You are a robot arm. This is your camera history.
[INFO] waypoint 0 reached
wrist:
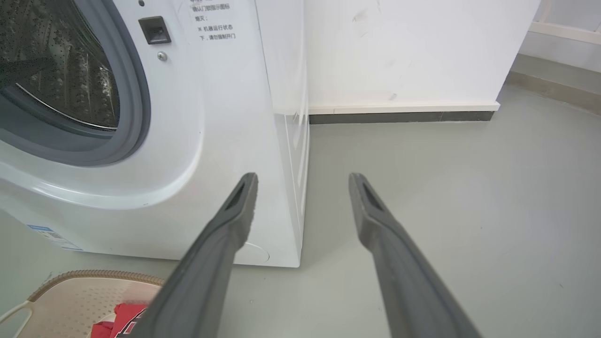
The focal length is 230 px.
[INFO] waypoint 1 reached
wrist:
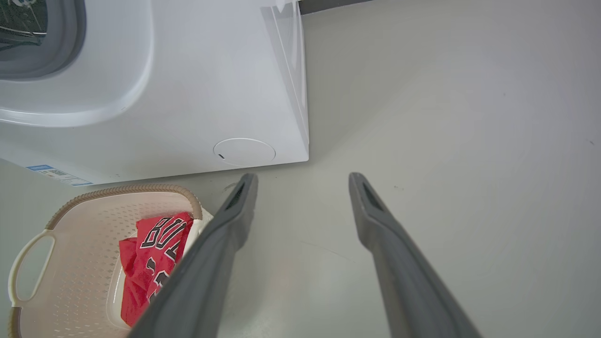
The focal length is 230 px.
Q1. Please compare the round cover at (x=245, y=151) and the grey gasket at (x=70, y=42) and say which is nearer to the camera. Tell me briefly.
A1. The grey gasket is in front.

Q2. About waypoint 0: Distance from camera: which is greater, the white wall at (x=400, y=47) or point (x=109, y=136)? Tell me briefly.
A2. My answer is the white wall at (x=400, y=47).

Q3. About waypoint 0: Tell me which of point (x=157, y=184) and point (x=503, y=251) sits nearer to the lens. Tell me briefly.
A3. Should be point (x=157, y=184).

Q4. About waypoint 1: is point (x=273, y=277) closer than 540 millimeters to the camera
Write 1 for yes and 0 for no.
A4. 1

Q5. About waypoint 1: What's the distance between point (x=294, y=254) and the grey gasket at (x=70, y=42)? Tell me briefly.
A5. Just about 428 millimeters.

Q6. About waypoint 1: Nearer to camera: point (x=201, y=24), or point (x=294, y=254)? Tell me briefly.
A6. Point (x=201, y=24) is in front.

